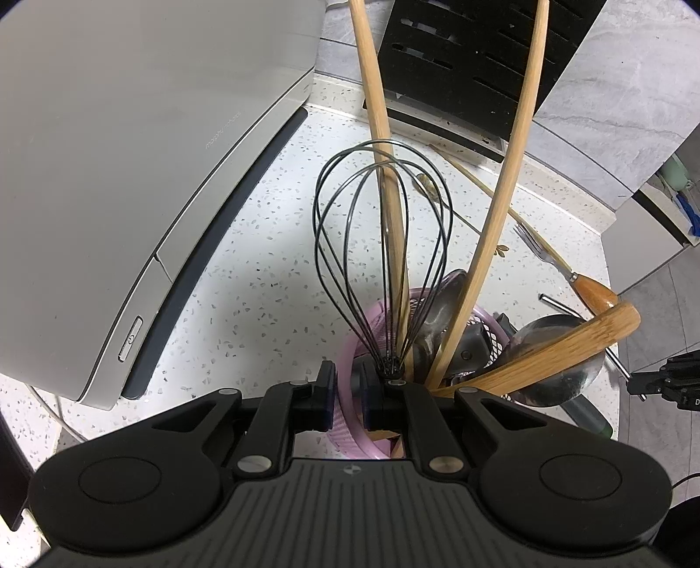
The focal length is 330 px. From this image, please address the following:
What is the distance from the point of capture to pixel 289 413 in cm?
8.5

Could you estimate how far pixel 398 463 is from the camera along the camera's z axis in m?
0.061

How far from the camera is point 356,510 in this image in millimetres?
47

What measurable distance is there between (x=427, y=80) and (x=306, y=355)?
10.49 inches

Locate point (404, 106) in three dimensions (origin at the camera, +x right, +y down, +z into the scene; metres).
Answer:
(0.056, -0.197, 0.308)

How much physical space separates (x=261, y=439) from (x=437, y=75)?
314mm

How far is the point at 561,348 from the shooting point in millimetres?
94

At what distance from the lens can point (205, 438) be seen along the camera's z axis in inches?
2.58

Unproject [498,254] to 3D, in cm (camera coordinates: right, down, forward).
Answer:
(14.6, -3.6, 30.5)

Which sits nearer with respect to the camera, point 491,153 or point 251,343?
point 251,343

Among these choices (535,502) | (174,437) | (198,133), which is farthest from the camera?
(198,133)

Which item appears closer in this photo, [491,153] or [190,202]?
[190,202]

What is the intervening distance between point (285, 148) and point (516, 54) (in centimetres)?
24.6

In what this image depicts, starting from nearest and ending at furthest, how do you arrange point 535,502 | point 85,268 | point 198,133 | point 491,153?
1. point 535,502
2. point 85,268
3. point 198,133
4. point 491,153

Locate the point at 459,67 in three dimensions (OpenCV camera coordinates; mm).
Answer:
(97, -203, 236)

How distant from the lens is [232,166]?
0.742 ft

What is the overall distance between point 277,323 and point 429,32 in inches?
10.90

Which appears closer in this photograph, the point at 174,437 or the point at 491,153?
the point at 174,437

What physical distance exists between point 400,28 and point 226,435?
1.026 ft

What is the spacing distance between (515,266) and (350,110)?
0.259 meters

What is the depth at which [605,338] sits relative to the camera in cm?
8.2

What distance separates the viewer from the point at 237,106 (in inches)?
7.45

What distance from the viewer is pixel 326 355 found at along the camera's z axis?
0.745 feet
